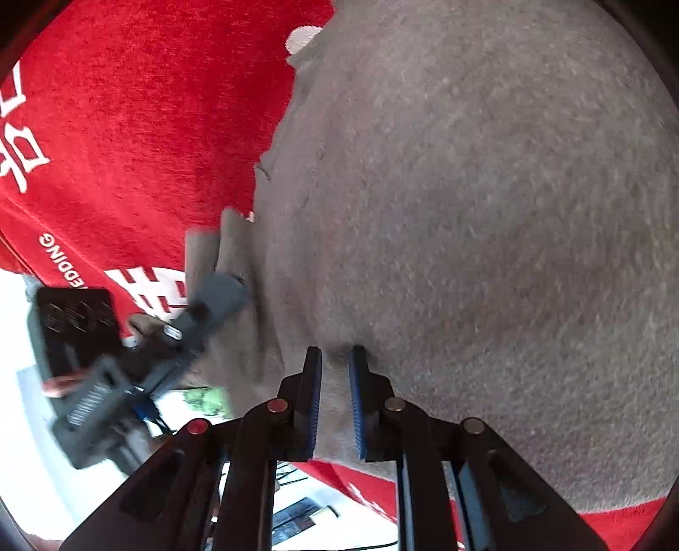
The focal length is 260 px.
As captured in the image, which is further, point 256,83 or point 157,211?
point 157,211

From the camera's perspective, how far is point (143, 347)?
0.453ft

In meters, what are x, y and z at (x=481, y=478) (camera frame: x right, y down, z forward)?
(0.038, 0.050, 0.046)

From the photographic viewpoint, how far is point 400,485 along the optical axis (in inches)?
2.07

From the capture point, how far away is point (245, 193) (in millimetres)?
327

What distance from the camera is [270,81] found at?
19.3cm

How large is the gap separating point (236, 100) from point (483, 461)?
31.4 cm

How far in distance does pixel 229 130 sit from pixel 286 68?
9.2 cm

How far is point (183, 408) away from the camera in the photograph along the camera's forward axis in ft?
2.692

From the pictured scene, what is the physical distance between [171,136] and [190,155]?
0.037 meters

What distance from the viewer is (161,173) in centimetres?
24.4

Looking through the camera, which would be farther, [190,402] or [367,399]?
[190,402]

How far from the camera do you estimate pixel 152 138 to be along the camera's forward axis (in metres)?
0.196

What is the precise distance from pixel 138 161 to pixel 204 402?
84.5 centimetres

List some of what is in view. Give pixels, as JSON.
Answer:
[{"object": "garment", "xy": [488, 233]}]

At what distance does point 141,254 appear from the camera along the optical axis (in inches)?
14.95

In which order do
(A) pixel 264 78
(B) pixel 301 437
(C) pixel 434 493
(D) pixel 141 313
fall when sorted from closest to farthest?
(C) pixel 434 493, (B) pixel 301 437, (A) pixel 264 78, (D) pixel 141 313

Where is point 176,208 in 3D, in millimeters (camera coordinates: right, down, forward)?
(-222, -112, 304)
